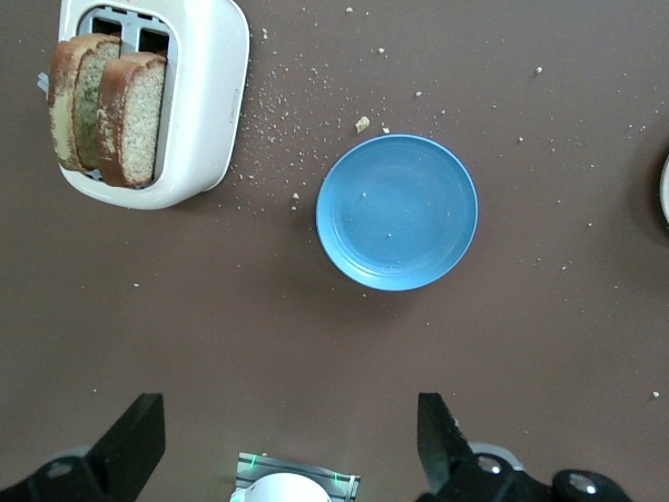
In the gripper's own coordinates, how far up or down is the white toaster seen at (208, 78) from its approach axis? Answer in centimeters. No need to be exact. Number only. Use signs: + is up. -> 19
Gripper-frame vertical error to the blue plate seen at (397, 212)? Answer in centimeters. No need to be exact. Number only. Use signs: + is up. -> 6
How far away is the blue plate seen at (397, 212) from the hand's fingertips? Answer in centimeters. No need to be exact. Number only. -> 41
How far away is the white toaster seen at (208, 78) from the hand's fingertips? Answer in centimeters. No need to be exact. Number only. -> 32
